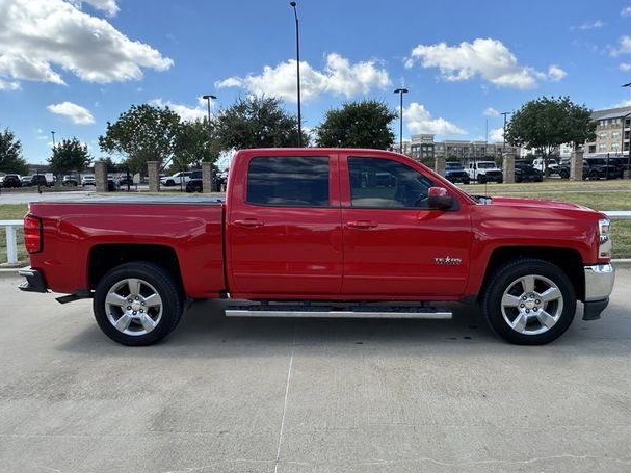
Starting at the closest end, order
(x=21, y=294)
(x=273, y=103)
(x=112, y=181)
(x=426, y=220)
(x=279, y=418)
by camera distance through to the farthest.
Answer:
1. (x=279, y=418)
2. (x=426, y=220)
3. (x=21, y=294)
4. (x=273, y=103)
5. (x=112, y=181)

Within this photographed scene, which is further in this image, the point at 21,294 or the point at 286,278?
the point at 21,294

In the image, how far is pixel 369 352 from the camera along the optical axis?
472cm

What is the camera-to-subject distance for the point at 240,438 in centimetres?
328

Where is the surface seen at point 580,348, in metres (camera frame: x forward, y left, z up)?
(4.81, -2.54, -1.08)

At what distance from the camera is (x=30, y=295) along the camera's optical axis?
7097mm

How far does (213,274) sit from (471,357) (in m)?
2.53

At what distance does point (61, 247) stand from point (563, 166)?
47.4m

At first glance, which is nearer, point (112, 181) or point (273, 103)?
point (273, 103)

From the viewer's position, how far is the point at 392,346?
193 inches

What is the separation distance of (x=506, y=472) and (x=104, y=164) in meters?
37.6

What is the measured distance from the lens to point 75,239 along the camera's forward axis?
4.84m

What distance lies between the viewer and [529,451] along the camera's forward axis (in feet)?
10.1

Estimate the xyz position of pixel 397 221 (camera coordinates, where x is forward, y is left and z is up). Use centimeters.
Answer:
(468, -77, 14)

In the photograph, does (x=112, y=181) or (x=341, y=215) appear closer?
(x=341, y=215)

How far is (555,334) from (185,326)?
3.82m

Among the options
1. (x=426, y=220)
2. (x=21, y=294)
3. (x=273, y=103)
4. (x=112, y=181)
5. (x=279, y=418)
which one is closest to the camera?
(x=279, y=418)

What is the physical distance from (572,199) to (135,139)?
1618 inches

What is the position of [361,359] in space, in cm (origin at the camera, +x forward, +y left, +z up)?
(457, -42, -111)

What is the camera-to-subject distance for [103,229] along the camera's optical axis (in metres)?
4.80

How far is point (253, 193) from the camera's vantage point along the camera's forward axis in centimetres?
487

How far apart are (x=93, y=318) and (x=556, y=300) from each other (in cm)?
507

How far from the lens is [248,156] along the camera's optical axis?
5.02 m
